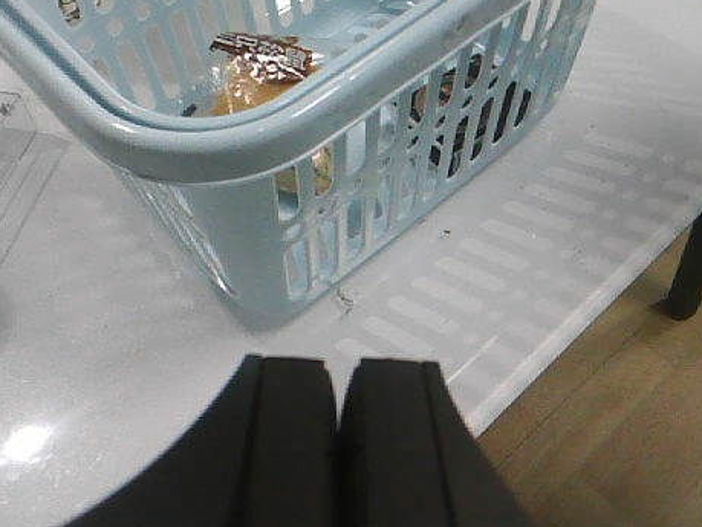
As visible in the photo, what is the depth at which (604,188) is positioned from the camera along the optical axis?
0.456 meters

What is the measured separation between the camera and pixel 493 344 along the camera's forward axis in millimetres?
404

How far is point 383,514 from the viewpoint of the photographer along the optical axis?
78 millimetres

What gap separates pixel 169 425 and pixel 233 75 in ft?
0.648

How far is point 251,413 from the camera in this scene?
0.097m

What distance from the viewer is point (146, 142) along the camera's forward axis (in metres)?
0.246

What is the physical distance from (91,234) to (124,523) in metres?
0.412

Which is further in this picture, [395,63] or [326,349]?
[326,349]

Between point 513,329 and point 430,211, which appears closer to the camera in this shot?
point 513,329

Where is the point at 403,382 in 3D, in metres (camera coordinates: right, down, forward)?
(0.007, 0.017, 0.106)

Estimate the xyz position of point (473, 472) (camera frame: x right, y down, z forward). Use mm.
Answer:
(14, 24, 87)

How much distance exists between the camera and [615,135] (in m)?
0.479

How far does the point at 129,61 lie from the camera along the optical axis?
0.440 metres

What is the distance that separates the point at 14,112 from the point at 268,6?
0.635 feet

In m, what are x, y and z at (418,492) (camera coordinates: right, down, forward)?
(0.007, 0.025, 0.082)

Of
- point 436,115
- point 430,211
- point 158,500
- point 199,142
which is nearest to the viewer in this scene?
point 158,500

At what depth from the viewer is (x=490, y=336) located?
0.406 metres

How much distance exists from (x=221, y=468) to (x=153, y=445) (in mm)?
319

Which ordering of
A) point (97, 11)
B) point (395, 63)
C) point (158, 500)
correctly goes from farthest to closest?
point (97, 11)
point (395, 63)
point (158, 500)

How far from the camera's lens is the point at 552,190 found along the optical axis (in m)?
0.458

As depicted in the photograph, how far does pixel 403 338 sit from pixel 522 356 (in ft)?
0.208

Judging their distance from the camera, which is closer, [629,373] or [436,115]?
[436,115]

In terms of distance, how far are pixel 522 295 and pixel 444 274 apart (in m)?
0.045
